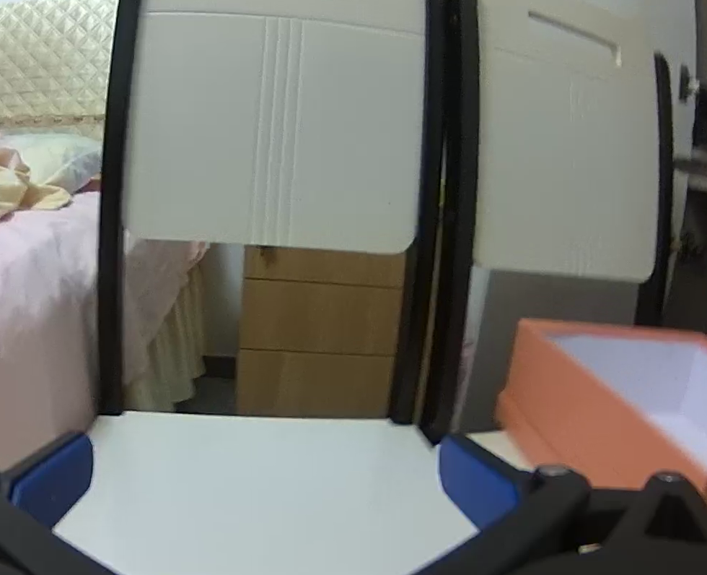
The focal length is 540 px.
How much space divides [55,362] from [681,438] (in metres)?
0.714

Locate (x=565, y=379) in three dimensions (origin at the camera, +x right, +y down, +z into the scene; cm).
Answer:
(19.9, 8.2, 46.2)

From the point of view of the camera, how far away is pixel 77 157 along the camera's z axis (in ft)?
2.680

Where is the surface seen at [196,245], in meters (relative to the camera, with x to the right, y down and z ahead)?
(-0.338, -0.094, 1.118)

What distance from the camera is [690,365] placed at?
61.9 centimetres

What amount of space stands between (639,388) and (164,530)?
58.5 centimetres

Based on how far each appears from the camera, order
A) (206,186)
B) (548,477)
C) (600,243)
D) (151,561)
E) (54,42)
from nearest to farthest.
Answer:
(548,477) < (151,561) < (206,186) < (600,243) < (54,42)

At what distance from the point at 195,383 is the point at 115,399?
0.656 meters

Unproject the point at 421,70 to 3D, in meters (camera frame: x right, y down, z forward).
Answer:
(0.076, -0.224, 0.520)

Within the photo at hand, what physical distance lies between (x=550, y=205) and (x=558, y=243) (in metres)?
0.043

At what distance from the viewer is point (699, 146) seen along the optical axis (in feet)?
2.339

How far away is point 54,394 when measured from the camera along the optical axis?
39.9 cm

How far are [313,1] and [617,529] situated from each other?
535 mm

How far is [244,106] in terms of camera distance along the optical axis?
19.24 inches

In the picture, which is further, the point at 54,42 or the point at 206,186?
the point at 54,42

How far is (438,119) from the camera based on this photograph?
52.5 centimetres

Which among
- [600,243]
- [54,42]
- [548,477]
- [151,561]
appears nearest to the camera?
[548,477]

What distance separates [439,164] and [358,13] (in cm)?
17.7

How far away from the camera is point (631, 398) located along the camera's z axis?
61.9 cm

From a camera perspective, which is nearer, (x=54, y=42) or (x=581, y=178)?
(x=581, y=178)

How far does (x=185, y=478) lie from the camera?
412mm

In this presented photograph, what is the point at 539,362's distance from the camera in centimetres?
51.9

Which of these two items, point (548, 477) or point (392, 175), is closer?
point (548, 477)
